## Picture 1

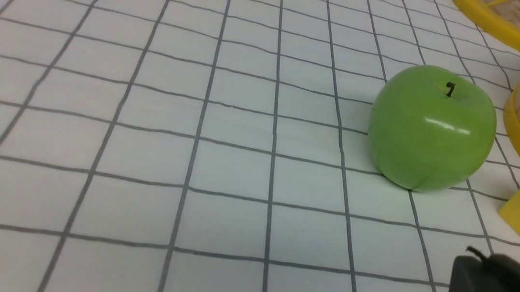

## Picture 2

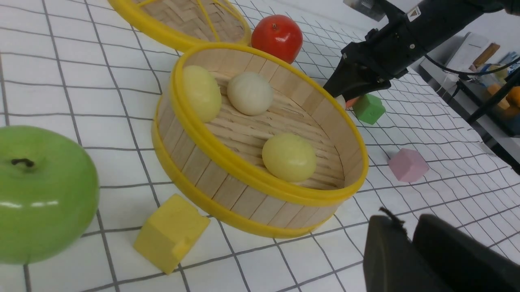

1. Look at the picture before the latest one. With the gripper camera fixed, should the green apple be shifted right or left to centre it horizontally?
Left
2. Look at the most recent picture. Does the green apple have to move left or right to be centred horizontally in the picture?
Right
